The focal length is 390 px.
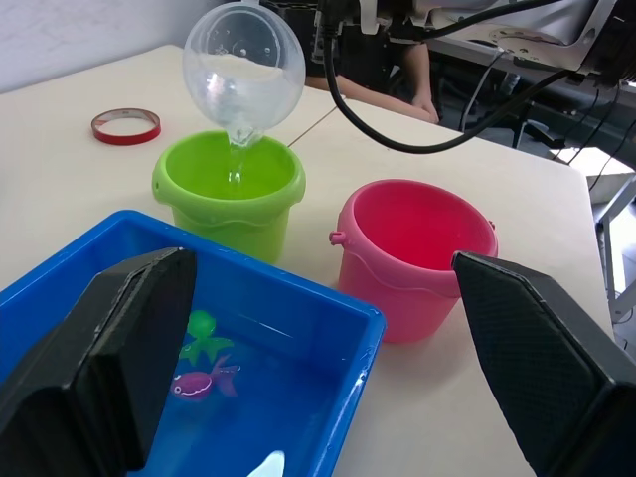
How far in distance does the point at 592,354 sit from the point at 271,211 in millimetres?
247

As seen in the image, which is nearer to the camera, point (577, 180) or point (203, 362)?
point (203, 362)

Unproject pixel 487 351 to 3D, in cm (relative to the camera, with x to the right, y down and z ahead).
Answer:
(3.6, 2.4, 8.2)

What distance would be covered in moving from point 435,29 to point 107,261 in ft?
0.91

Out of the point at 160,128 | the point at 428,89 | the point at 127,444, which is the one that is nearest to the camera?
the point at 127,444

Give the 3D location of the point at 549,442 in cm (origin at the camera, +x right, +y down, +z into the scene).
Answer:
(3.8, 3.3, 6.3)

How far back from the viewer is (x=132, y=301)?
0.07m

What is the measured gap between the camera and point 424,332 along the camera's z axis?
0.970 ft

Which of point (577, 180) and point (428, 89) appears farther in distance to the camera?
point (428, 89)

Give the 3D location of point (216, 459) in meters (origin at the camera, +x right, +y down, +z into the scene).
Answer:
(-0.055, 0.121, 0.214)

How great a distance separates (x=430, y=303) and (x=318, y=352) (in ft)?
0.27

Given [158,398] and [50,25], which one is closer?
[158,398]

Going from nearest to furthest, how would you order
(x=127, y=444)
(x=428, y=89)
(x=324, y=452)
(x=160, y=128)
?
(x=127, y=444), (x=324, y=452), (x=160, y=128), (x=428, y=89)

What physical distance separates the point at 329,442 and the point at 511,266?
0.414ft

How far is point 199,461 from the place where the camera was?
0.21m

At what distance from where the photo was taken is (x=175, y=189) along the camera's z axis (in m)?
0.27

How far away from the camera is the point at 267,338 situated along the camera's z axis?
262 millimetres

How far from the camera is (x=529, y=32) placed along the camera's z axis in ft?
0.84

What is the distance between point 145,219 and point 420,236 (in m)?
0.22

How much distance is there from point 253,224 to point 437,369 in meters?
0.17

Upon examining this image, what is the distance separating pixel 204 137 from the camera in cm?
33.9

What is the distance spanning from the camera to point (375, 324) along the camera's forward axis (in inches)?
8.63

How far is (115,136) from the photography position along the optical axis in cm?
49.4
